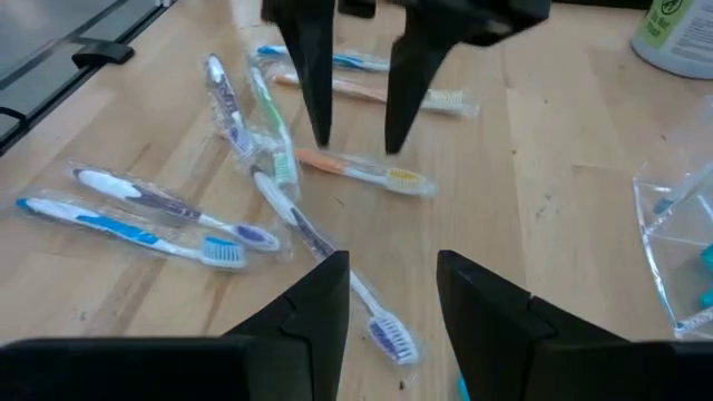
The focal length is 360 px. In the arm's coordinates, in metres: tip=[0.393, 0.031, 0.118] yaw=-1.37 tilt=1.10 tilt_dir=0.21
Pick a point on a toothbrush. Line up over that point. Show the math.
Toothbrush: at (383, 332)
Spot straight below the gripper: (378, 378)
Gap right in the image ≈ 0.003 m
Gap up in the image ≈ 0.019 m
Image right, in the arm's axes = (cos(yaw), sin(yaw)) = (cos(-1.37), sin(-1.37)) = (0.199, -0.980)
Image up, in the arm's axes = (-sin(yaw), cos(yaw)) = (0.980, 0.199)
Move = gap right × image right + gap up × image up = 0.003 × (0.199, -0.980) + 0.019 × (0.980, 0.199) = (0.019, 0.001) m
Goal = tip + move = (0.393, 0.031) + (0.019, 0.001) = (0.412, 0.032) m
Distance to move = √(0.019² + 0.001²) = 0.019 m
Lined up before the move (within 0.02 m)? 0.019 < 0.02, so yes
